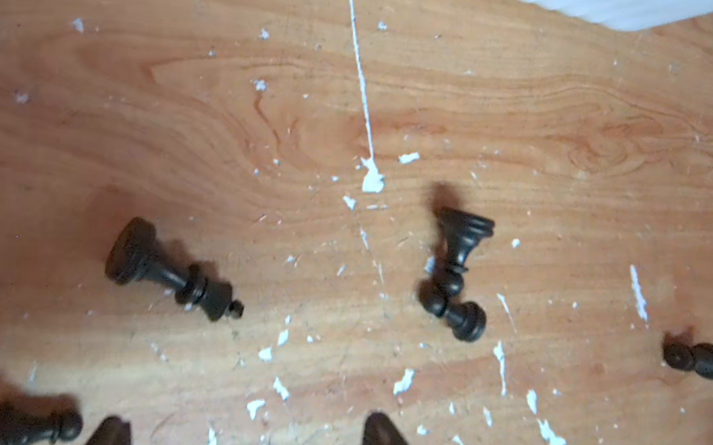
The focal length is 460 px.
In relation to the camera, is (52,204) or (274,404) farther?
(274,404)

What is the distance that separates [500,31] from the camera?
0.774ft

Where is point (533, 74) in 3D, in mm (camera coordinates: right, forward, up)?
(82, 248, 69)

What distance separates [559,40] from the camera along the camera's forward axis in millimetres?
259

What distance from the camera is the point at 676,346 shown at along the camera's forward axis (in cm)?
29.6

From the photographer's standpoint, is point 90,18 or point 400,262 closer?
point 90,18

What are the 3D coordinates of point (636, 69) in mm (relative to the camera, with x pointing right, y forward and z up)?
(149, 296, 82)

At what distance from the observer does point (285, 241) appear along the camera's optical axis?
0.170m

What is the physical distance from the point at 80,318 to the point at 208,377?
1.83 inches

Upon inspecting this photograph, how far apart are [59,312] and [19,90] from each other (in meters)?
0.064

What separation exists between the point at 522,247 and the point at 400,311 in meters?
0.074

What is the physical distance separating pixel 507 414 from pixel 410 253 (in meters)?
0.083

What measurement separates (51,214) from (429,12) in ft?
0.567

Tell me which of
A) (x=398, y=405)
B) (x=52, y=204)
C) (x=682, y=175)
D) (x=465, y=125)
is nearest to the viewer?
(x=52, y=204)

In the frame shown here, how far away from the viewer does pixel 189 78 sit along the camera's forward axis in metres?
0.148

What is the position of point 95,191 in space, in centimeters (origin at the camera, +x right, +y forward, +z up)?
(-8.2, 13.1, 0.9)

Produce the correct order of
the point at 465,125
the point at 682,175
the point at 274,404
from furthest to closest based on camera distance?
the point at 682,175 > the point at 465,125 > the point at 274,404

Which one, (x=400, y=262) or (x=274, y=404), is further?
(x=400, y=262)

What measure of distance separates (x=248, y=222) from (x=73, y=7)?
0.290 ft

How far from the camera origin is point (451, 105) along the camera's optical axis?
217 mm

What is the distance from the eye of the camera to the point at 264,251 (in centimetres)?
16.5

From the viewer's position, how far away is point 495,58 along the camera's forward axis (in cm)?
23.4

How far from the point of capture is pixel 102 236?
0.435ft
